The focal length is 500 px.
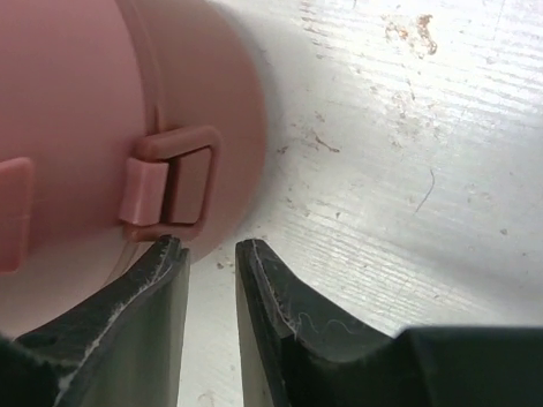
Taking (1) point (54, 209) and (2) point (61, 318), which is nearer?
(2) point (61, 318)

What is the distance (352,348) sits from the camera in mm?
72

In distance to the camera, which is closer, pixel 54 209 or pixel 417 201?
pixel 54 209

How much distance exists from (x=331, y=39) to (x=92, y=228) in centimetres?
14.0

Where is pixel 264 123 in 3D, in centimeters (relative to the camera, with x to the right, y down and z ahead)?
(-0.4, -3.6, 22.7)

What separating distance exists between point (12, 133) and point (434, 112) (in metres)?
0.158

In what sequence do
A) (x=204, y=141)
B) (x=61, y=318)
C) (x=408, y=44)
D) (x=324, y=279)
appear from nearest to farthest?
(x=61, y=318) → (x=204, y=141) → (x=408, y=44) → (x=324, y=279)

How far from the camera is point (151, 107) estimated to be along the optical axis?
137 millimetres

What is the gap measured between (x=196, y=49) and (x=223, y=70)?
0.060 ft

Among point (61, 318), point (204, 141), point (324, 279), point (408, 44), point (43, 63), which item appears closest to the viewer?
point (61, 318)

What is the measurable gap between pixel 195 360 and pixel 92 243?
0.534 feet

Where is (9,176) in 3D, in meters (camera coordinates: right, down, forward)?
(-0.051, -0.005, 0.093)

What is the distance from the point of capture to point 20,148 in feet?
0.324

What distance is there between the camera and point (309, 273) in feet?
0.769

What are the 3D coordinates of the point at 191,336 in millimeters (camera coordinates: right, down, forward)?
(-43, 71, 269)

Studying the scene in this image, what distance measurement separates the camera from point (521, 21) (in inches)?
7.30

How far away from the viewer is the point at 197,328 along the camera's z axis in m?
0.267

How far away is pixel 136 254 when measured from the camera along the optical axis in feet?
0.477

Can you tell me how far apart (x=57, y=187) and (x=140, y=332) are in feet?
0.146

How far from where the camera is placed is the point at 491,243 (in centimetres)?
20.0

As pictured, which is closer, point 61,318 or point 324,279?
point 61,318

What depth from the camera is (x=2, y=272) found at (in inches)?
3.84

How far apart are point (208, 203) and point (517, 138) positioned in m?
0.116
